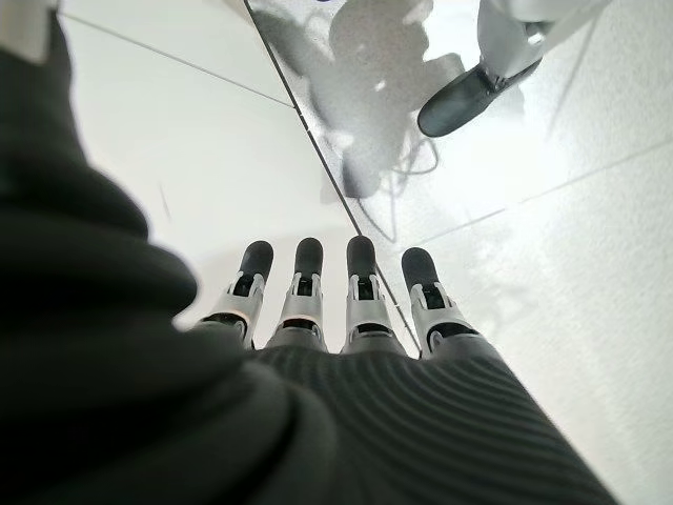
Check which of point 125,57 and point 572,67 is farther from the camera.

Point 572,67.

Estimate depth: point 640,172. Report lengths in centimeters.

47.1 centimetres.

How far away does point 451,139 sit from the point where this was shot in centimeters?

53.7 centimetres.

What's the depth of point 612,129 in this frame in centimeters?

47.3 centimetres.

